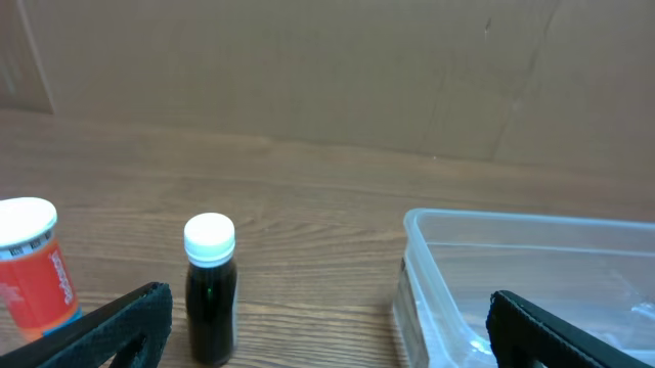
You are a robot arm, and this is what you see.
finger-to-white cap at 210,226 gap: 131 mm
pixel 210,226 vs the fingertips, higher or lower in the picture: higher
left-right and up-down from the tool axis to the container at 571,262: right by 241 mm, down by 140 mm
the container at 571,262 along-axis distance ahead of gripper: 189 mm
